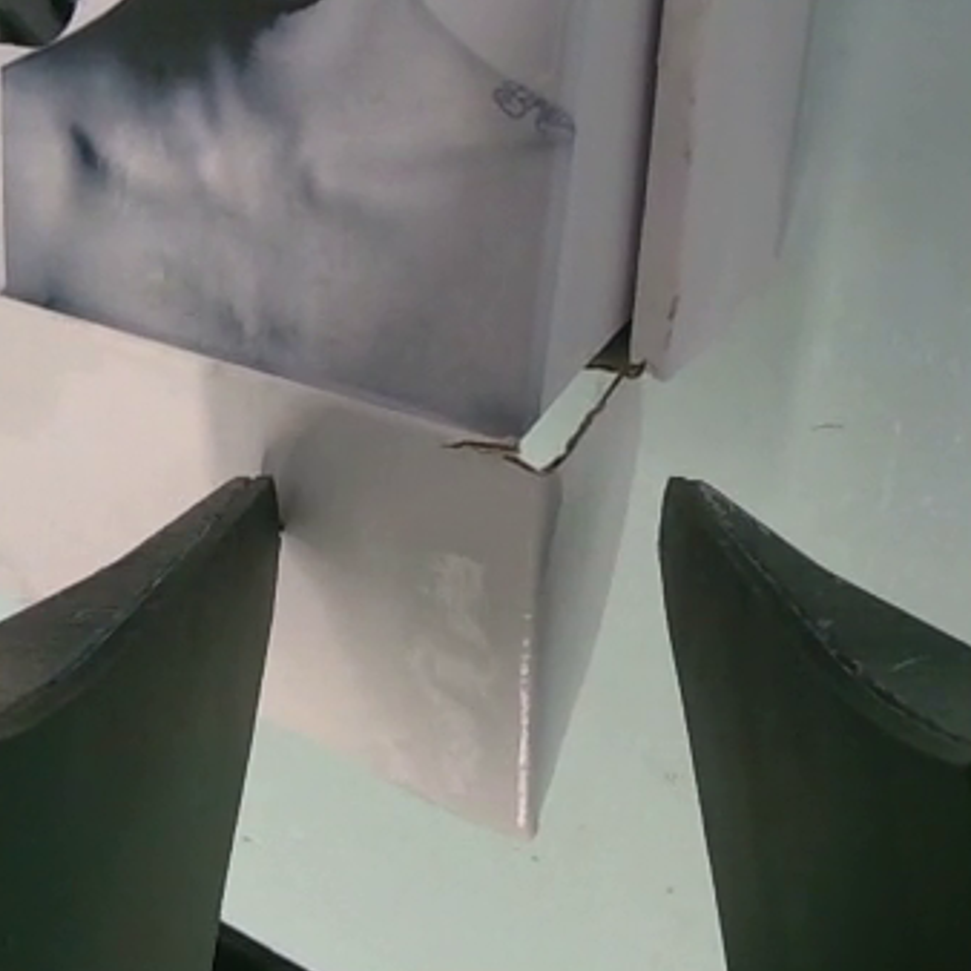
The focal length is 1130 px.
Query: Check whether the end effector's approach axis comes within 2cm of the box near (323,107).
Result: nope
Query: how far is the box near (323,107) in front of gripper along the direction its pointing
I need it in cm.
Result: Roughly 2.4cm ahead of the tips.
